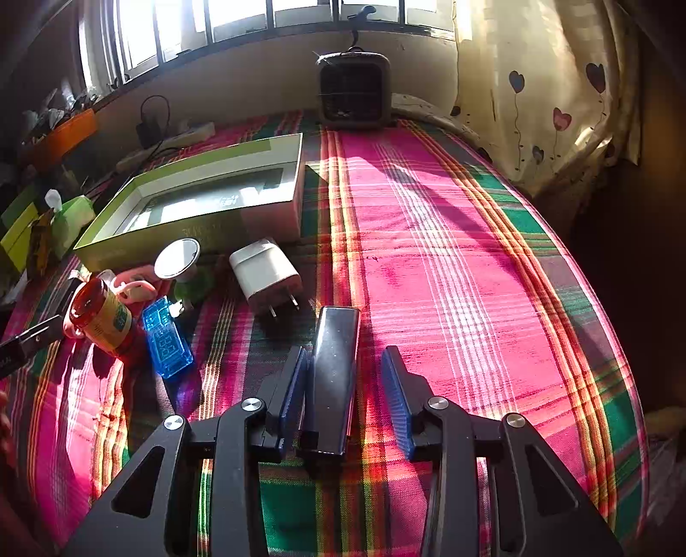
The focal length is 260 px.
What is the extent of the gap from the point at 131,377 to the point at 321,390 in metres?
0.125

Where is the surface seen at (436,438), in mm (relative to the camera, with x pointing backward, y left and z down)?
(-65, -28, 45)

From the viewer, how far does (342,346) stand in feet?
0.390

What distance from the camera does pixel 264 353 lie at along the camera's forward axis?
13.3 centimetres

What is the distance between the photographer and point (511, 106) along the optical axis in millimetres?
329

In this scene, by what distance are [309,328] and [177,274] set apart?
0.085 m

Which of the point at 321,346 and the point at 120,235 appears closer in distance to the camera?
the point at 321,346

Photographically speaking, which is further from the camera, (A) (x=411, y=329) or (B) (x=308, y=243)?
(B) (x=308, y=243)

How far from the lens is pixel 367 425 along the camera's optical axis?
4.22 inches

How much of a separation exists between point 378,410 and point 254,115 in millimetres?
627

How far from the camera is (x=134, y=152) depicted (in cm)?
41.8

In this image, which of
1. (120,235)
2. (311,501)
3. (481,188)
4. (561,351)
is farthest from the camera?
(481,188)

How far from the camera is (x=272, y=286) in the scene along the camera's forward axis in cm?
13.9

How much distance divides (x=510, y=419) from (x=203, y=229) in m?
0.205

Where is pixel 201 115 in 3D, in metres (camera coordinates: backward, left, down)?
(-0.457, 0.326, -0.403)

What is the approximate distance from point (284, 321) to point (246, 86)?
571 millimetres

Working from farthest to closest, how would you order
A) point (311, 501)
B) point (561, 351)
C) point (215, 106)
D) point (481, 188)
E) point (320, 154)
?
point (215, 106), point (320, 154), point (481, 188), point (561, 351), point (311, 501)

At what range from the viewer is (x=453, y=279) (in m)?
0.159

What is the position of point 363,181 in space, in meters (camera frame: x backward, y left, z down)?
(-0.246, -0.022, -0.105)

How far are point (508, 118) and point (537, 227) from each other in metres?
0.334

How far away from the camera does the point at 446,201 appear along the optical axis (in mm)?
218

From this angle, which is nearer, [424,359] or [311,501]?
[311,501]

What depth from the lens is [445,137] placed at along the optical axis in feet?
1.157
